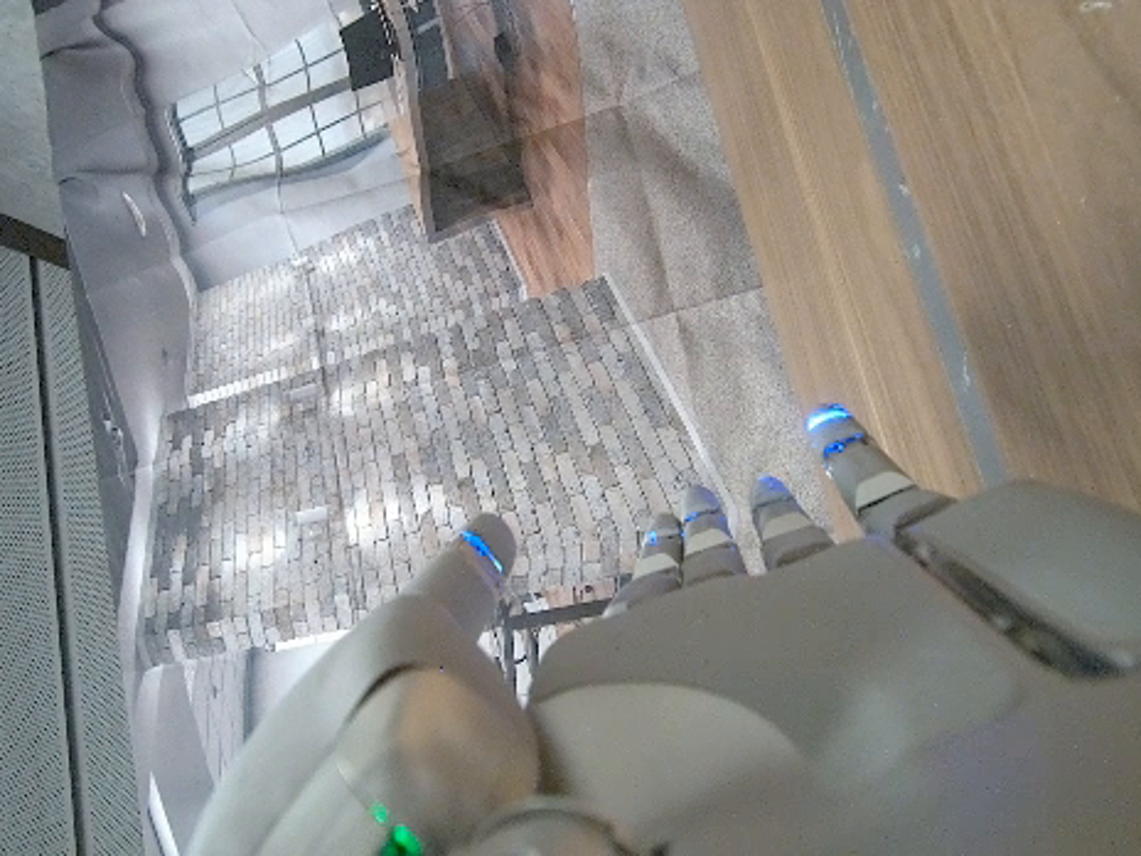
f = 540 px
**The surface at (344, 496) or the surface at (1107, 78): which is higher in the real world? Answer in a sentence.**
It's the surface at (344, 496).

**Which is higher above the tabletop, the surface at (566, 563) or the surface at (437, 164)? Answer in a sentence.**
The surface at (437, 164) is higher.

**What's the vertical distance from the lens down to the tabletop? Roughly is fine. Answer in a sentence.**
It's 11cm up.

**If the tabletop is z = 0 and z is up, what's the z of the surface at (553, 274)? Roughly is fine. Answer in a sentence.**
Its height is 18cm.

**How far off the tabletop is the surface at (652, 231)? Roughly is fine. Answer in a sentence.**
Its height is 8cm.

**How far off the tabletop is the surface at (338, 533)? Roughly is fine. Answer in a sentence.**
Its height is 49cm.

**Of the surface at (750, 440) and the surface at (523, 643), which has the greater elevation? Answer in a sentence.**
It's the surface at (523, 643).

